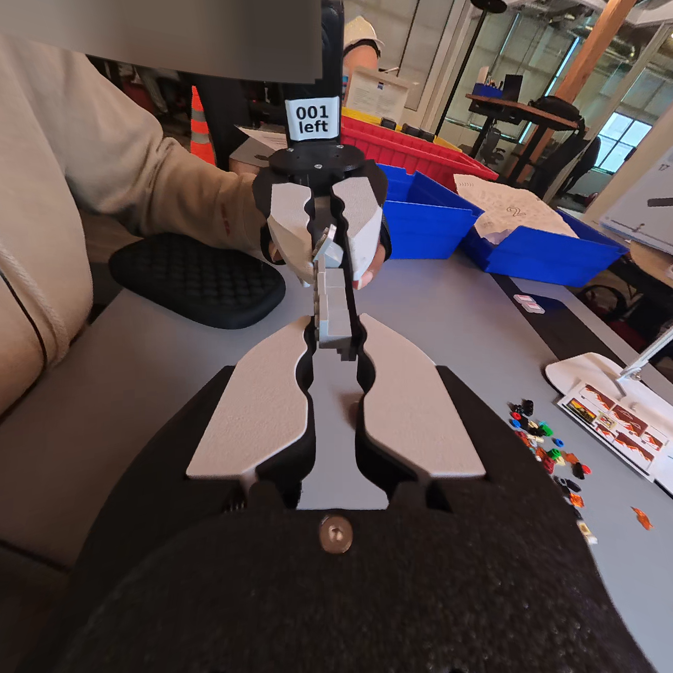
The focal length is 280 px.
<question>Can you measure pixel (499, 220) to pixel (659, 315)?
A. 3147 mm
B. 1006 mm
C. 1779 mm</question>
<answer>C.</answer>
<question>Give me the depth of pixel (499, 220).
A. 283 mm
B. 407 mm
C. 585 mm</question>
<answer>C.</answer>
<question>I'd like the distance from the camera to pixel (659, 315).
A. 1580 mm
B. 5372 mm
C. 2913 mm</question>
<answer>A.</answer>
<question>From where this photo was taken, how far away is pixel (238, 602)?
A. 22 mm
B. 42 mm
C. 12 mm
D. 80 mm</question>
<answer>B.</answer>
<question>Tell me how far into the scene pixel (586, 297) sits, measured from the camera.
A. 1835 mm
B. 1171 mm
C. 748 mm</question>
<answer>A.</answer>
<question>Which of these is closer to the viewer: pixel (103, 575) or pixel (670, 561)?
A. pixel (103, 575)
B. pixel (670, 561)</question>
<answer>A.</answer>
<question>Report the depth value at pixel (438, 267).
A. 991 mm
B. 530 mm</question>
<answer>B.</answer>
